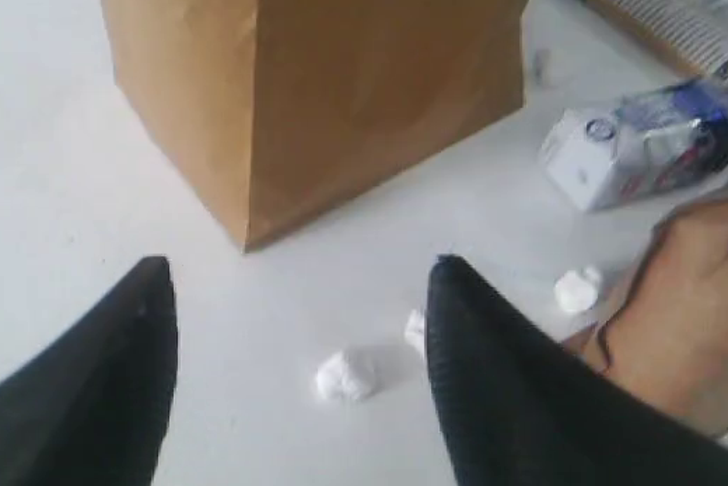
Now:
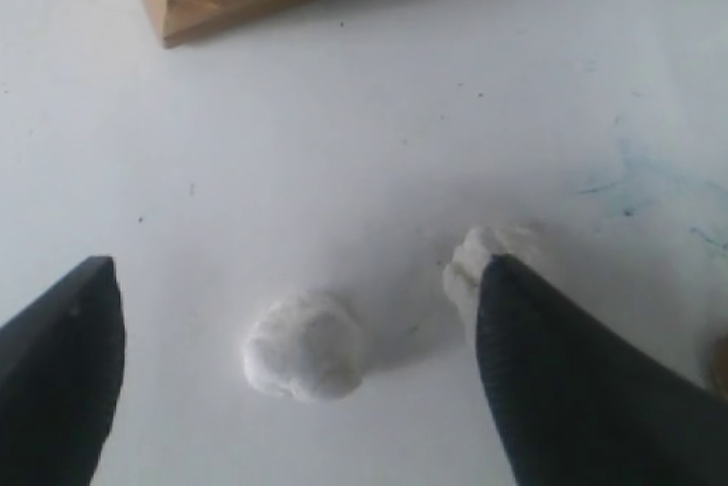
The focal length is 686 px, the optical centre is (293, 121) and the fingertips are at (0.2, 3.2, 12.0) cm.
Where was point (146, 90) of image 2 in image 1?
[238, 276]
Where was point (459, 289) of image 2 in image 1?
[414, 337]
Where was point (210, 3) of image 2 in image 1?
[266, 222]
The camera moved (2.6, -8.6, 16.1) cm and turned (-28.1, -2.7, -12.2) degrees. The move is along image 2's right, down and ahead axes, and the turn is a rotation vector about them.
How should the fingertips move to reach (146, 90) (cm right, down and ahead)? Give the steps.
In image 1: (238, 276)
Lens distortion: small
Corrected for the turn = (238, 276) rotated by (28.1, 2.7, 12.2) degrees = (275, -77)
Parallax in y = -77 - 90 = -167 px
Pixels from centre = -77 - 121 = -198 px
Depth = (focal length * move down - pixels from centre * move ahead) / parallax = (686 * (-8.6) - (-198) * 16.1) / (-167) = (-5899.6 - (-3187.8)) / (-167) = -2711.8 / (-167) = 16.2 cm
Right of the camera = (x - centre x) * depth / focal length = (146 - 293) * 16.2 / 686 = -3.5 cm
Down from the camera = (y - centre y) * depth / focal length = (90 - 121) * 16.2 / 686 = -0.7 cm
From the fingertips = (right, down, depth) - fingertips = (-3.5, -0.7, 16.2) - (0.2, 3.2, 12.0) = (-3.7, -3.9, 4.2) cm
Between the fingers? no
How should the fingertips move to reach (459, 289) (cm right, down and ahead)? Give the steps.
In image 1: (414, 337)
Lens distortion: small
Corrected for the turn = (414, 337) rotated by (28.1, 2.7, 12.2) degrees = (431, 19)
Parallax in y = 19 - 289 = -270 px
Pixels from centre = 19 - 121 = -102 px
Depth = (focal length * move down - pixels from centre * move ahead) / parallax = (686 * (-8.6) - (-102) * 16.1) / (-270) = (-5899.6 - (-1642.2)) / (-270) = -4257.4 / (-270) = 15.8 cm
Right of the camera = (x - centre x) * depth / focal length = (459 - 293) * 15.8 / 686 = 3.8 cm
Down from the camera = (y - centre y) * depth / focal length = (289 - 121) * 15.8 / 686 = 3.9 cm
From the fingertips = (right, down, depth) - fingertips = (3.8, 3.9, 15.8) - (0.2, 3.2, 12.0) = (3.6, 0.7, 3.8) cm
Between the fingers? no
